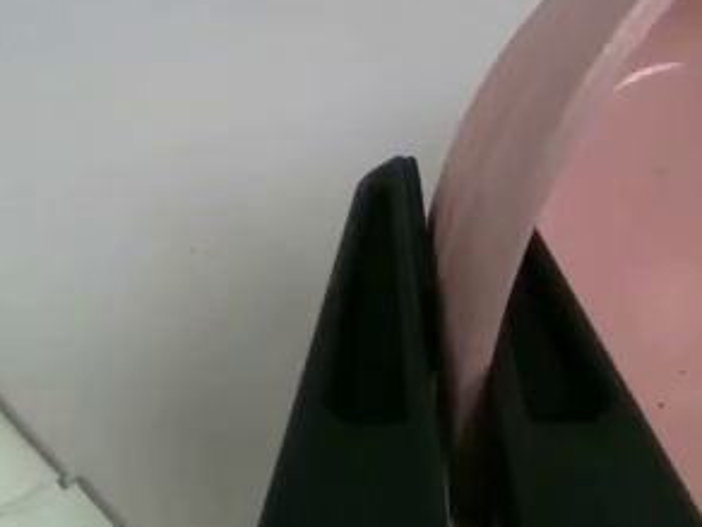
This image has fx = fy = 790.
Which is at less depth: the surface at (94, 321) or the surface at (597, 277)? -> the surface at (597, 277)
How far is the surface at (104, 46) from me, looking through this camera? -> roughly 12.6 inches
what's the real distance the surface at (167, 431) to the surface at (104, 46) -> roughly 6.3 inches
